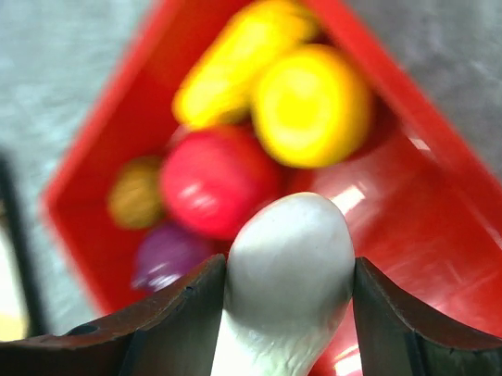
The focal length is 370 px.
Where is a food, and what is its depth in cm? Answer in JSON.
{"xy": [313, 101], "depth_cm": 20.7}
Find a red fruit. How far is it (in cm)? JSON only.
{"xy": [220, 178], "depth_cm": 23.2}
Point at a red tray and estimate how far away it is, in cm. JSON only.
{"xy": [430, 217], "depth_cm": 24.3}
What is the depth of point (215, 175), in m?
0.232
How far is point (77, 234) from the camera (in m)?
0.314
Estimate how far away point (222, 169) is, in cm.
23.2
